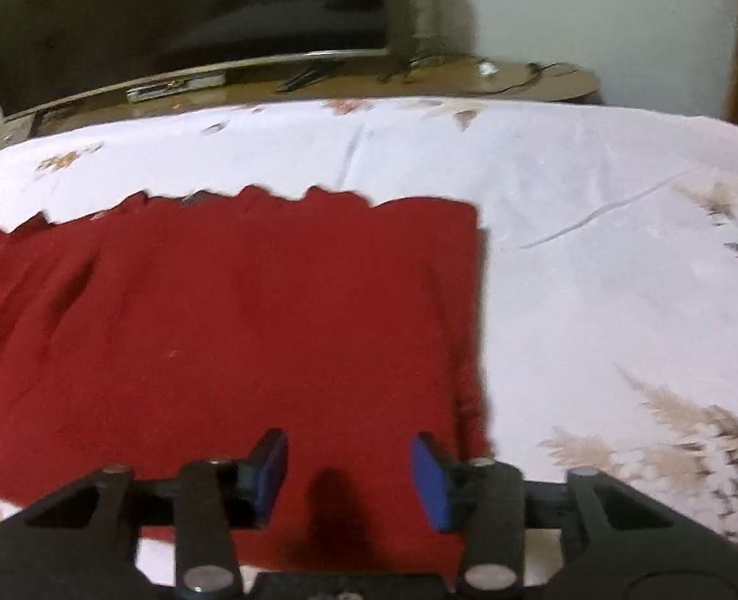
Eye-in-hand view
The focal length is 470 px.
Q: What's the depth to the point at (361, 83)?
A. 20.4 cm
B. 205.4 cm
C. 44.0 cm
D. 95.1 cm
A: D
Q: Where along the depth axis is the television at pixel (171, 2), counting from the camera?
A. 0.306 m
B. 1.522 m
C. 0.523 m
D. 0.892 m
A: D
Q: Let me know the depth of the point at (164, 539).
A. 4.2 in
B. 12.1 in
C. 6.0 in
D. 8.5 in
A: C
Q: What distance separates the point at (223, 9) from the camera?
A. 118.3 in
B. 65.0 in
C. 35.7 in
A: C
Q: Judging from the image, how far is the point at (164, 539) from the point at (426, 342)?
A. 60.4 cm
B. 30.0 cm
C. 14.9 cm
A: C
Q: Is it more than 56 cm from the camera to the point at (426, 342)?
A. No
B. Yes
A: A
